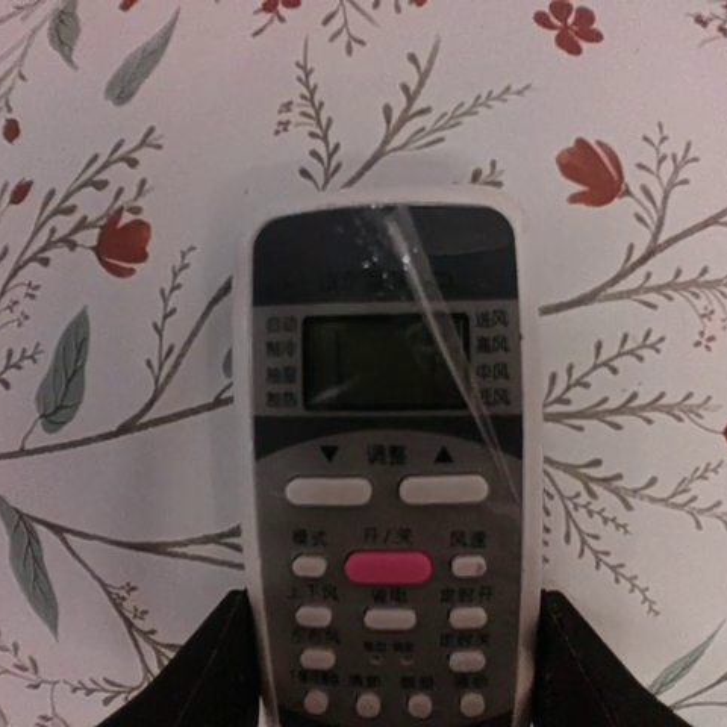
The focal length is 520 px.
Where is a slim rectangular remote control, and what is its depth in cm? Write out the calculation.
Location: (393, 589)
Edge pixels: (255, 466), (539, 456)
Size in pixels = √((539 − 255)² + (466 − 456)²) = 284 px
Actual size ≈ 4.8 cm
Depth = focal length × actual size / size in pixels = 520 × 4.8 / 284 = 8.8 cm
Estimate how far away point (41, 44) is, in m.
0.114
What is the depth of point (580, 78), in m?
0.100
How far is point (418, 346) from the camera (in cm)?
8.3
